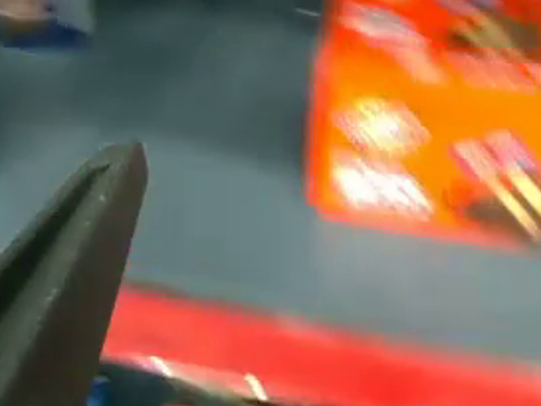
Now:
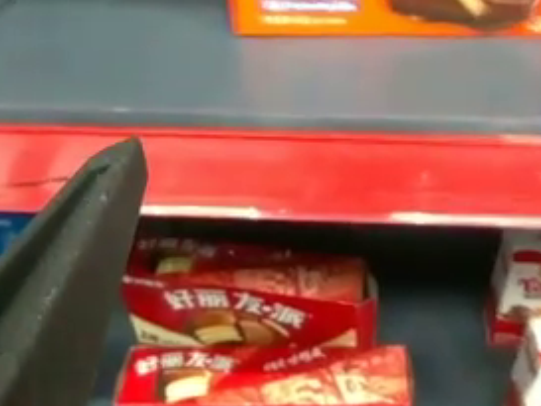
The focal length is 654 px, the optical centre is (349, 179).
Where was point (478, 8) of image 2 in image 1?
[534, 228]
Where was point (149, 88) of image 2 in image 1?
[234, 265]
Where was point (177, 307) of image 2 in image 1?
hidden
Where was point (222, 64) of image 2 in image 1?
[299, 245]
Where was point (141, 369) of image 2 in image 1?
out of view
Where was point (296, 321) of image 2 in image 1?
hidden
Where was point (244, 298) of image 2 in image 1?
hidden
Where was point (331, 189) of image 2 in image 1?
[377, 387]
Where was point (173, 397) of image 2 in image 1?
out of view
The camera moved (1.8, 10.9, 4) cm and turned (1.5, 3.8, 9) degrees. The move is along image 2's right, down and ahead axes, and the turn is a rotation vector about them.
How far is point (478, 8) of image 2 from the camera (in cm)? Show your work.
In image 1: (534, 228)
Lens distortion: small
With the camera's turn undone = (534, 228) rotated by (-1.5, -3.8, -9) degrees = (495, 218)
Shift in y = 218 - 8 = 210 px
Pixels from centre = 218 - 179 = 39 px
Depth = (focal length * move down - pixels from centre * move ahead) / shift = (654 * 10.9 - 39 * 4) / 210 = (7128.6 - 156) / 210 = 6972.6 / 210 = 33.2 cm
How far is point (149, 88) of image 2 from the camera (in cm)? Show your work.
In image 1: (234, 265)
Lens distortion: small
With the camera's turn undone = (234, 265) rotated by (-1.5, -3.8, -9) degrees = (205, 304)
Shift in y = 304 - 88 = 216 px
Pixels from centre = 304 - 179 = 125 px
Depth = (focal length * move down - pixels from centre * move ahead) / shift = (654 * 10.9 - 125 * 4) / 216 = (7128.6 - 500) / 216 = 6628.6 / 216 = 30.7 cm
